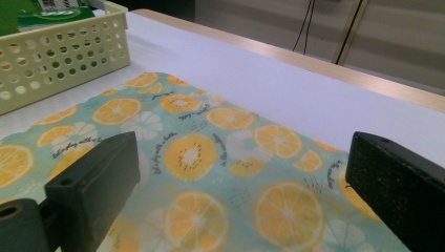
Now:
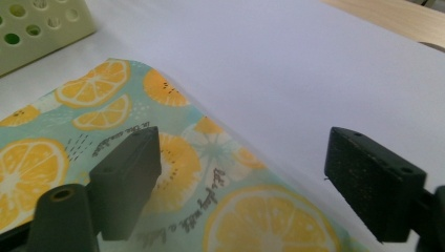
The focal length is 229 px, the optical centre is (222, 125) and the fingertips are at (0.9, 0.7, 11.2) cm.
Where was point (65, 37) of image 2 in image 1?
[116, 65]
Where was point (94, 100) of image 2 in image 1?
[144, 85]
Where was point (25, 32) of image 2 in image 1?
[100, 61]
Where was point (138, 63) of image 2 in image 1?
[162, 73]
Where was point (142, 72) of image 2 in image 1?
[165, 75]
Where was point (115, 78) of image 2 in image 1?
[152, 78]
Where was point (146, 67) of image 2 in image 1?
[167, 74]
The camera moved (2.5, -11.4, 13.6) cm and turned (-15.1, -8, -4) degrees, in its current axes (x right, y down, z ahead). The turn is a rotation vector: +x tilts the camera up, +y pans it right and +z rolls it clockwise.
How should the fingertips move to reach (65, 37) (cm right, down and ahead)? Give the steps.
Same point in image 1: (116, 65)
Lens distortion: small
Corrected for the turn = (116, 65) rotated by (15.1, 8, 4) degrees = (150, -7)
Parallax in x = 150 - 65 = 85 px
Pixels from centre = 150 - 222 = -72 px
Depth = (focal length · move right - pixels from centre · move ahead) / parallax = (229 · 2.5 - (-72) · 13.6) / 85 = (572.5 - (-979.2)) / 85 = 1551.7 / 85 = 18.3 cm
Right of the camera ≈ -12.7 cm
Down from the camera ≈ -7.1 cm
From the fingertips = (right, down, depth) - fingertips = (-12.7, -7.1, 18.3) - (0.9, 0.7, 11.2) = (-13.6, -7.8, 7.1) cm
Between the fingers? no
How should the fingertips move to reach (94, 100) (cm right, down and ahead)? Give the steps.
Same point in image 1: (144, 85)
Lens distortion: small
Corrected for the turn = (144, 85) rotated by (15.1, 8, 4) degrees = (179, 16)
Parallax in x = 179 - 94 = 85 px
Pixels from centre = 179 - 222 = -43 px
Depth = (focal length · move right - pixels from centre · move ahead) / parallax = (229 · 2.5 - (-43) · 13.6) / 85 = (572.5 - (-584.8)) / 85 = 1157.3 / 85 = 13.6 cm
Right of the camera = (x - centre x) · depth / focal length = (94 - 222) · 13.6 / 229 = -7.6 cm
Down from the camera = (y - centre y) · depth / focal length = (100 - 125) · 13.6 / 229 = -1.5 cm
From the fingertips = (right, down, depth) - fingertips = (-7.6, -1.5, 13.6) - (0.9, 0.7, 11.2) = (-8.5, -2.2, 2.4) cm
Between the fingers? no
